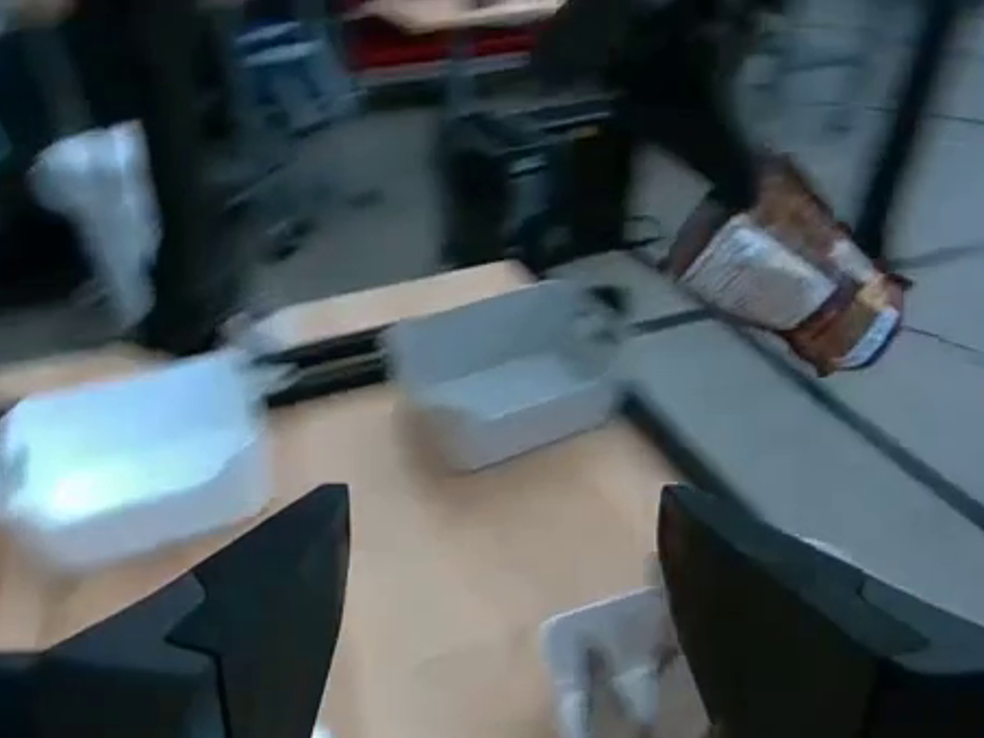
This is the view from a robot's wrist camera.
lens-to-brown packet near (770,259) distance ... 33.0cm
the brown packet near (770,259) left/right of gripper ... right
